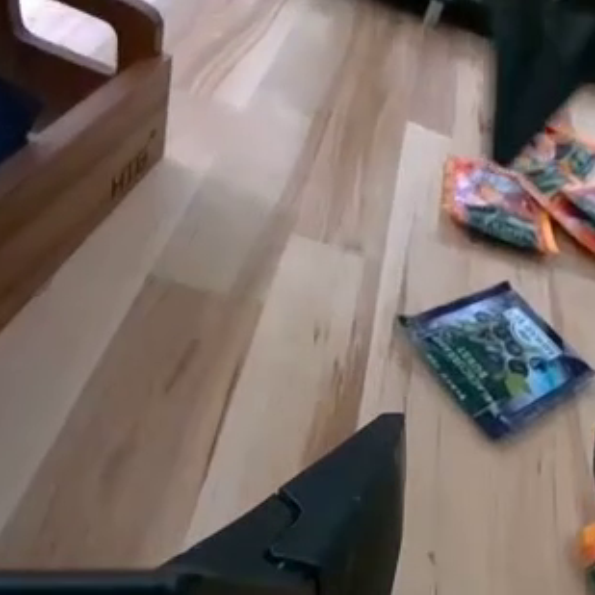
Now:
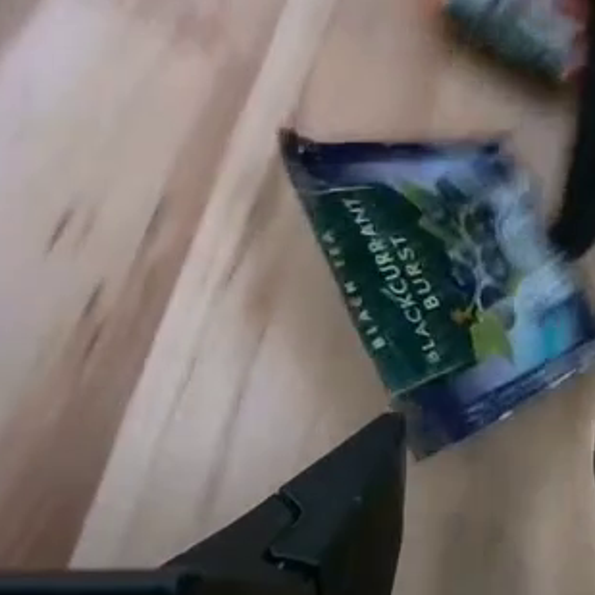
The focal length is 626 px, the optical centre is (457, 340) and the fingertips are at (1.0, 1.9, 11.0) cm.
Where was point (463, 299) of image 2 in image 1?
[498, 369]
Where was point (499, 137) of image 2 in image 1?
[504, 284]
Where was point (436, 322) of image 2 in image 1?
[487, 382]
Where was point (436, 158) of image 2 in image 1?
[473, 303]
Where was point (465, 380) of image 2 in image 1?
[507, 405]
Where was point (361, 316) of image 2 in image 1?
[451, 387]
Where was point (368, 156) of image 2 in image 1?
[441, 314]
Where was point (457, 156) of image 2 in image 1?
[484, 298]
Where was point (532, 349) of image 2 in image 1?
[541, 386]
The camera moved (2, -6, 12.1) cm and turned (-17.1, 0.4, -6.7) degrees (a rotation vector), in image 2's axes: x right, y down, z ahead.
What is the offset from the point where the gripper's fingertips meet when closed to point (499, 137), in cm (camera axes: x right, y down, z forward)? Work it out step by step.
In image 1: (504, 284)
Lens distortion: too large to triangulate
Estimated depth ≈ 17.3 cm
Right of the camera = (x - centre x) · depth / focal length = (499 - 457) · 17.3 / 626 = 1.2 cm
Down from the camera = (y - centre y) · depth / focal length = (137 - 340) · 17.3 / 626 = -5.6 cm
From the fingertips = (right, down, depth) - fingertips = (1.2, -5.6, 17.3) - (1.0, 1.9, 11.0) = (0.2, -7.5, 6.3) cm
Is that point where the fingertips would close? no
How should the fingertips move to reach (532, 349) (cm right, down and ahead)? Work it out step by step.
In image 1: (541, 386)
Lens distortion: small
With the camera's turn undone = (541, 386) rotated by (17.1, -0.4, 6.7) degrees = (543, 207)
Parallax in y = 207 - 349 = -142 px
Pixels from centre = 207 - 340 = -133 px
Depth = (focal length · move down - pixels from centre · move ahead) / parallax = (626 · (-6) - (-133) · 12.1) / (-142) = (-3756 - (-1609.3)) / (-142) = -2146.7 / (-142) = 15.1 cm
Right of the camera = (x - centre x) · depth / focal length = (532 - 457) · 15.1 / 626 = 1.8 cm
Down from the camera = (y - centre y) · depth / focal length = (349 - 340) · 15.1 / 626 = 0.2 cm
From the fingertips = (right, down, depth) - fingertips = (1.8, 0.2, 15.1) - (1.0, 1.9, 11.0) = (0.8, -1.7, 4.1) cm
Is that point where the fingertips would close? no
